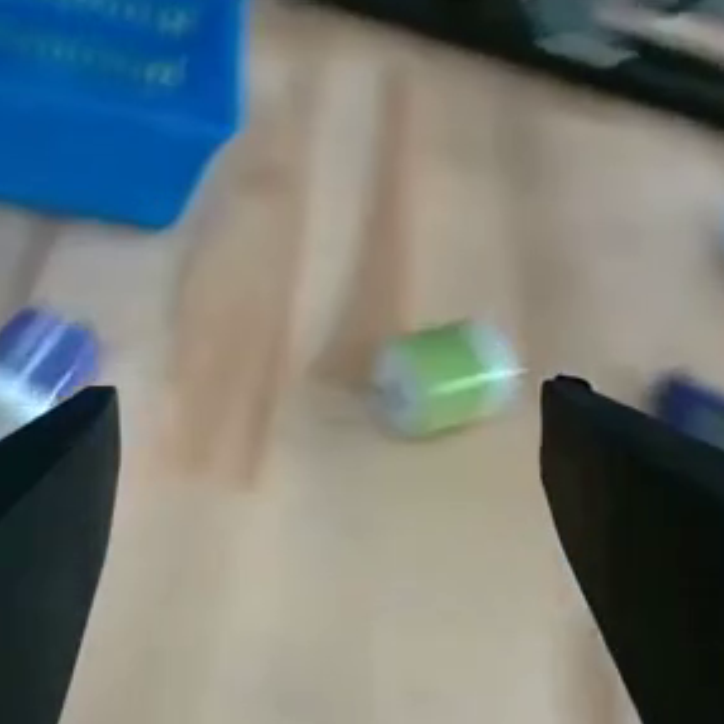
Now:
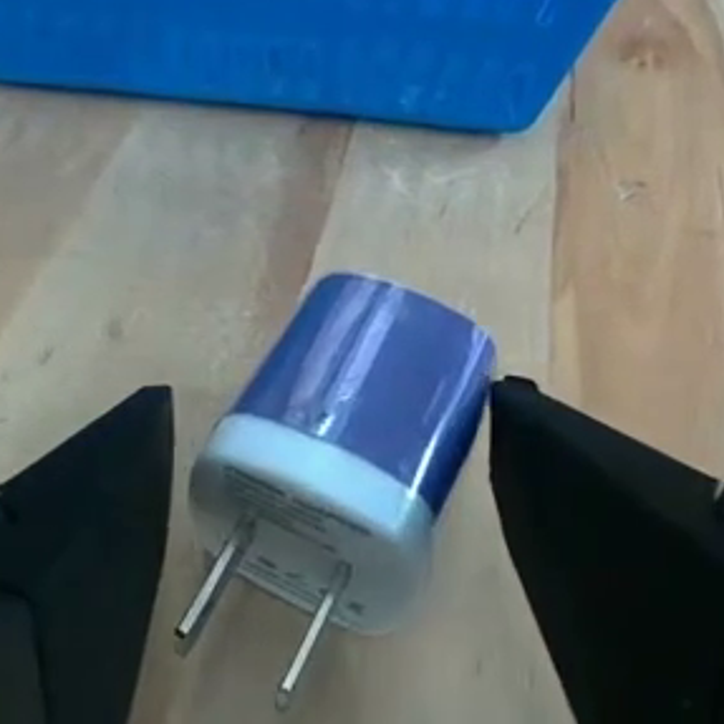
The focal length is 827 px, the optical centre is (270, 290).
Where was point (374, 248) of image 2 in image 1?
[69, 288]
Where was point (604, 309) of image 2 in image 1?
[190, 331]
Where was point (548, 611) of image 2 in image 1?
on the gripper
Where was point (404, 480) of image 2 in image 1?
[46, 392]
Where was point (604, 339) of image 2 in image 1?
[185, 346]
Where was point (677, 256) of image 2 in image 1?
[238, 305]
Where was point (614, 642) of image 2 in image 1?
on the gripper
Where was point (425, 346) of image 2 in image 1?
[68, 339]
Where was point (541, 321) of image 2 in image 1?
[154, 335]
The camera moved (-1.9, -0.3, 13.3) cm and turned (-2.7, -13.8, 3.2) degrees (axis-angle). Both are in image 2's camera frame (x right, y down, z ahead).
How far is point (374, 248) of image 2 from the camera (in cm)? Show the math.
Same point in image 1: (69, 288)
Lens distortion: small
Corrected for the turn = (69, 288) rotated by (2.7, 13.8, -3.2) degrees = (271, 255)
Disparity in x = 271 - 374 = -103 px
Pixels from centre = 271 - 270 = 1 px
Depth = (focal length * move right - pixels from centre * move ahead) / disparity = (827 * (-1.9) - 1 * 13.3) / (-103) = (-1571.3 - 13.3) / (-103) = -1584.6 / (-103) = 15.4 cm
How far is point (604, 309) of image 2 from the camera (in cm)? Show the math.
Same point in image 1: (190, 331)
Lens distortion: small
Corrected for the turn = (190, 331) rotated by (2.7, 13.8, -3.2) degrees = (392, 291)
Disparity in x = 392 - 604 = -212 px
Pixels from centre = 392 - 270 = 122 px
Depth = (focal length * move right - pixels from centre * move ahead) / disparity = (827 * (-1.9) - 122 * 13.3) / (-212) = (-1571.3 - 1622.6) / (-212) = -3193.9 / (-212) = 15.1 cm
